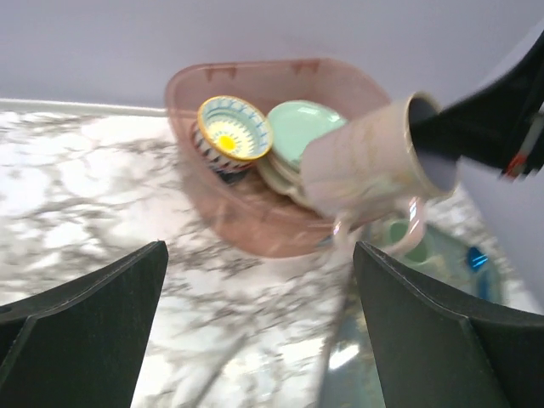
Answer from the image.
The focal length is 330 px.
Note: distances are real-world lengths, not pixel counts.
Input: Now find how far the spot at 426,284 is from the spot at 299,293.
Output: 17.8 in
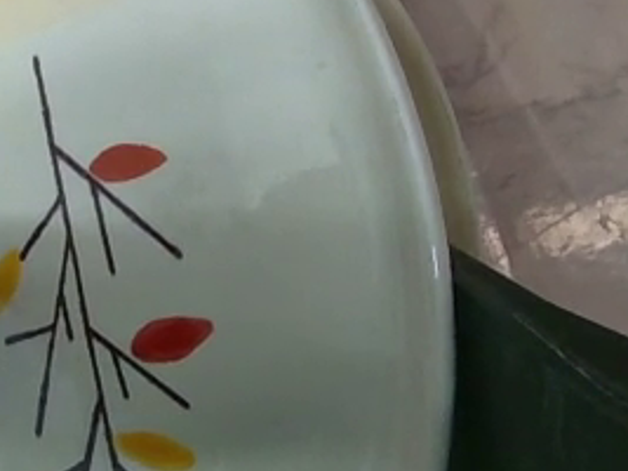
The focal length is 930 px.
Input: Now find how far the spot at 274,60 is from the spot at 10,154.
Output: 2.1 in
